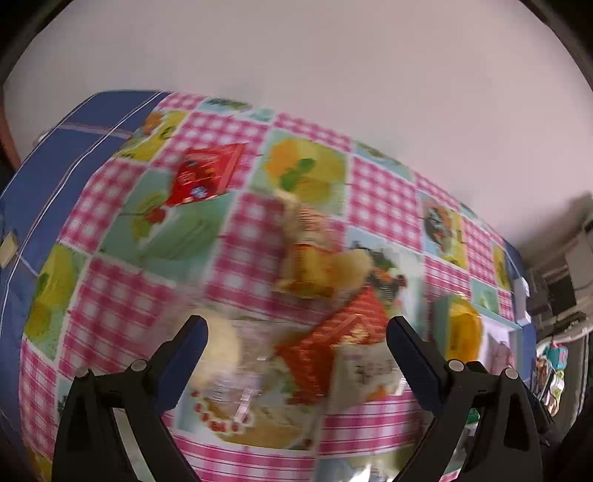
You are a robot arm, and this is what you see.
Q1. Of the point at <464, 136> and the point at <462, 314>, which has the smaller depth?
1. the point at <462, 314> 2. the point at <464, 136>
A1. 1

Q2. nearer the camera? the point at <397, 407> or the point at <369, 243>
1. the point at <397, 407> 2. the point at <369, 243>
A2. 1

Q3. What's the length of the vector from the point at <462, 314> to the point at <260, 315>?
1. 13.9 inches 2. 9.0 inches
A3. 2

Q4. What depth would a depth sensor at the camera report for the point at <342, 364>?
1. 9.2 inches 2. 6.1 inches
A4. 2

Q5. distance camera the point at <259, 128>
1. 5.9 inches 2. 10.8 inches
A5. 2

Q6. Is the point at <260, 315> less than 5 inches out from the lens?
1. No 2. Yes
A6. 1

